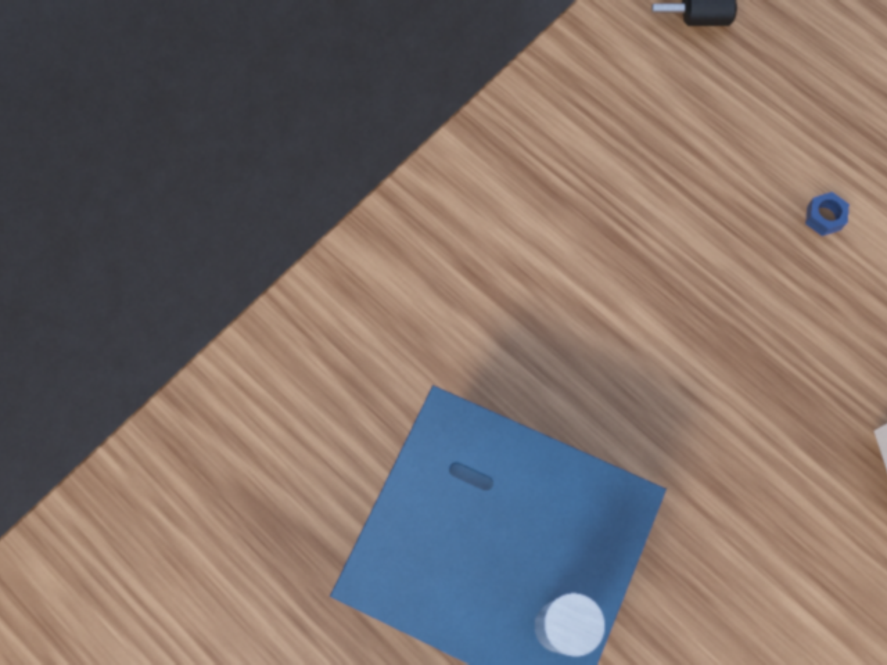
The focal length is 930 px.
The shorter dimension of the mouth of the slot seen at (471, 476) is 0.5 cm.
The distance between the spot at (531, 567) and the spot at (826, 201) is 22.5 cm.
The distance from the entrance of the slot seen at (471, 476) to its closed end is 0.3 cm.
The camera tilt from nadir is 18 degrees.
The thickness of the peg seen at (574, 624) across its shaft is 1.5 cm.
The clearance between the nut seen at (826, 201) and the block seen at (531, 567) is 15.4 cm.
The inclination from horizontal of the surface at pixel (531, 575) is 0 degrees.
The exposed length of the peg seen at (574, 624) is 5.5 cm.
